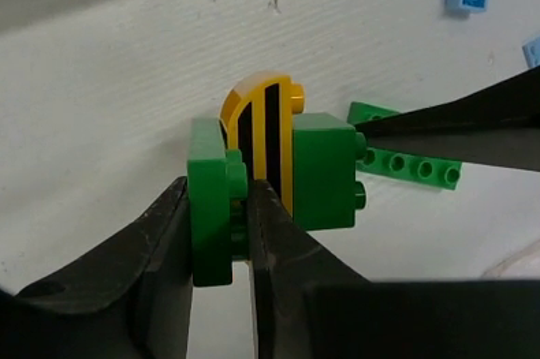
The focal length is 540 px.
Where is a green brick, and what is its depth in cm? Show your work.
Pixel: (328, 195)
Edges: (294, 171), (354, 171)
Apparent span = 354 − 294 = 60 px
True span ≈ 1.8 cm
Depth = focal length × true span / apparent span = 540 × 1.8 / 60 = 16.2 cm
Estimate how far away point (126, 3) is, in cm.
21.6
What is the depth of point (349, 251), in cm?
26.2
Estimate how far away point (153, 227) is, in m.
0.106
